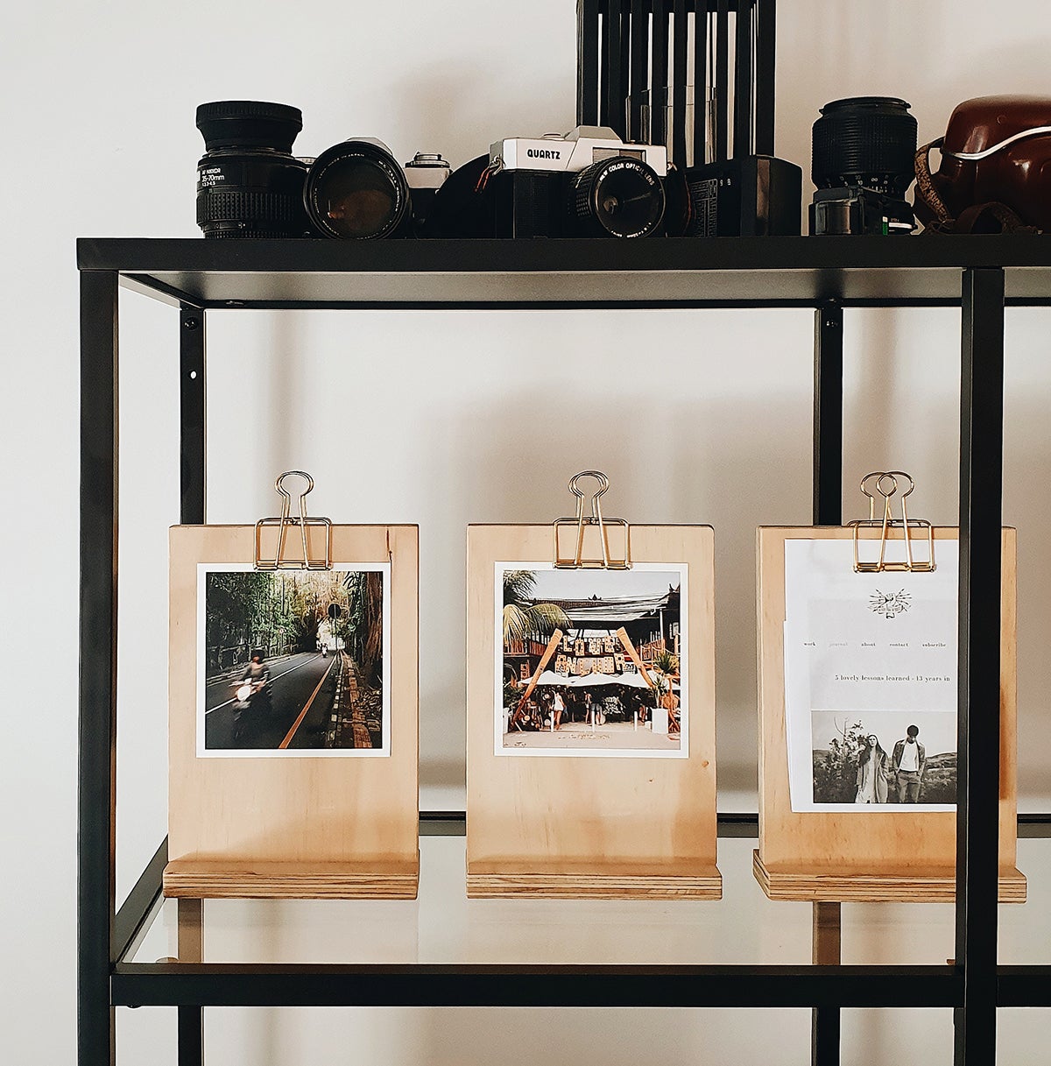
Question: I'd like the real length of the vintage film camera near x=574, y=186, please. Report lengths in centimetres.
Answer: 11.6 centimetres

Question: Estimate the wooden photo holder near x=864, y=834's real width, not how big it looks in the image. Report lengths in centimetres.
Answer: 17.8 centimetres

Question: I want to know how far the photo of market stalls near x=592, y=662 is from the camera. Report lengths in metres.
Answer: 1.122 metres

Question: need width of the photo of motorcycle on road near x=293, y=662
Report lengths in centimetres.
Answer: 12.9 centimetres

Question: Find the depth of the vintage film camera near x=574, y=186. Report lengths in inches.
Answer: 41.8 inches

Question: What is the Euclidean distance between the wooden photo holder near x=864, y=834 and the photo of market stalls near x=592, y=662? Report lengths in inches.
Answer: 8.7 inches

